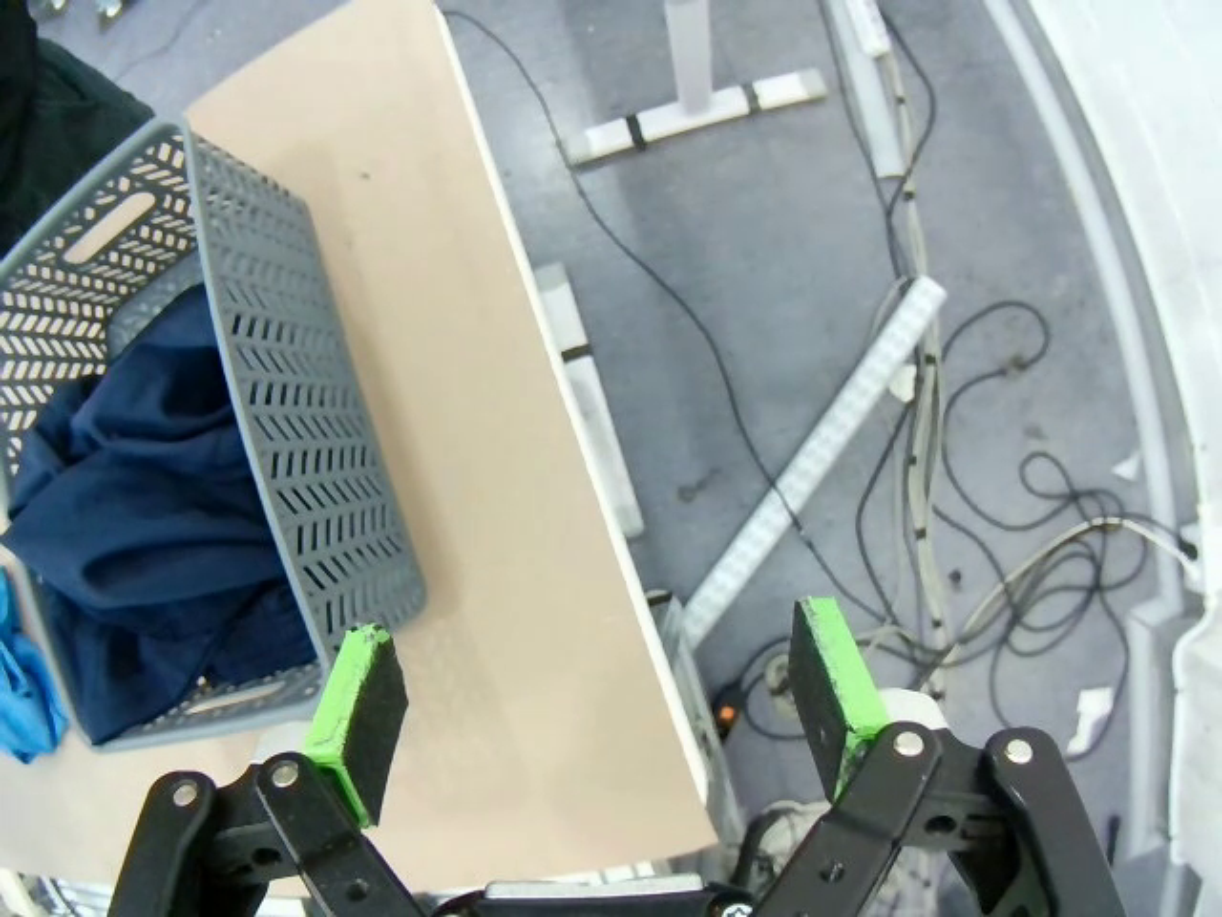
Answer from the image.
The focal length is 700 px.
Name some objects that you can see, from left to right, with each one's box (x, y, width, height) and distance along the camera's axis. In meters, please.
1. gray plastic basket: [0, 120, 426, 629], 0.341 m
2. dark blue cloth: [4, 287, 311, 454], 0.282 m
3. white metal stand: [535, 264, 110, 275], 1.274 m
4. white metal stand: [565, 0, 262, 164], 1.134 m
5. white metal stand: [684, 277, 261, 371], 1.175 m
6. black cable: [815, 0, 94, 279], 1.170 m
7. black cable: [941, 300, 208, 460], 1.132 m

